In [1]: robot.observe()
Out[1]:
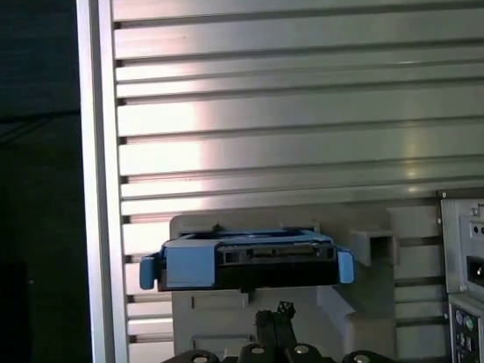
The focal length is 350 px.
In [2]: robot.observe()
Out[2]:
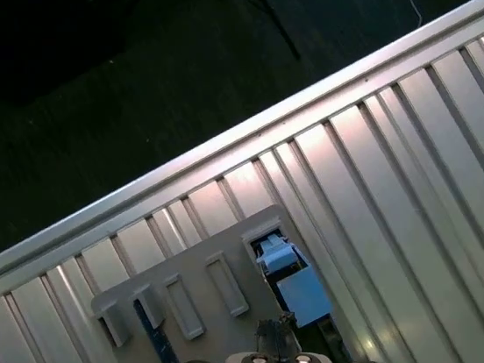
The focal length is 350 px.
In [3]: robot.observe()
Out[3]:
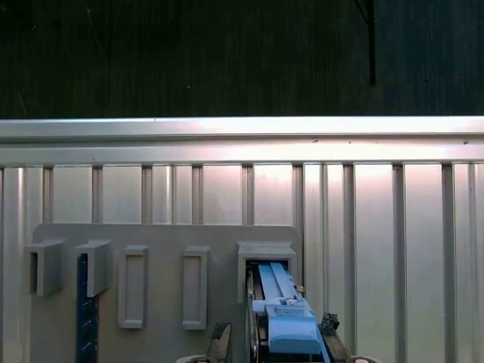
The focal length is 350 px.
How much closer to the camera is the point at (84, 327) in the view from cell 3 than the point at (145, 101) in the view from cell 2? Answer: 37.2 inches
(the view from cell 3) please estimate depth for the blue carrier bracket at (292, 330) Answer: 4.5 inches
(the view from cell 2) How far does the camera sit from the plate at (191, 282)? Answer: 12.8 inches
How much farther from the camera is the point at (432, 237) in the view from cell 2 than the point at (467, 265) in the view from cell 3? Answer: 2.6 inches
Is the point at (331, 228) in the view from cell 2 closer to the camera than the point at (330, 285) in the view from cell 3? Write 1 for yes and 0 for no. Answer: 0
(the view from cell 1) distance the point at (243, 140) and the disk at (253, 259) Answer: 7.1 inches
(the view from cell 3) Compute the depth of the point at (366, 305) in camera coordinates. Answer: 10.5 inches
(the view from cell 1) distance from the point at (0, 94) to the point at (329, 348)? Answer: 54.7 inches
